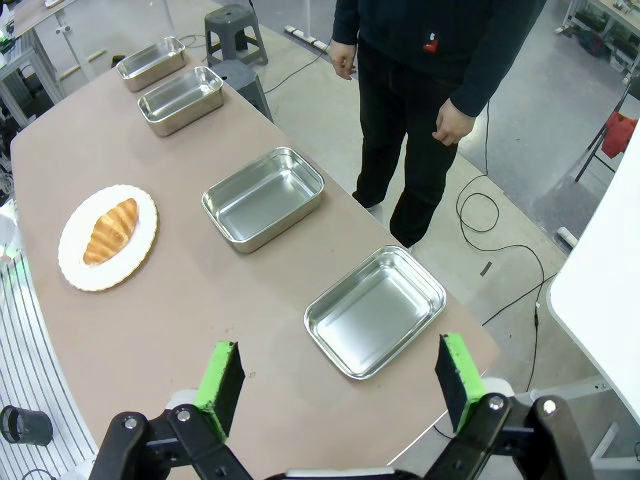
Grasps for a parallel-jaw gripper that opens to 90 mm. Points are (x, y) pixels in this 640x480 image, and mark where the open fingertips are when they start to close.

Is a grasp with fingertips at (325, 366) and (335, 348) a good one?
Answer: Yes

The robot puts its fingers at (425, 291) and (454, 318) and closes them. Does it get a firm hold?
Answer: No

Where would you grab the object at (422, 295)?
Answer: [[340, 268], [358, 304]]

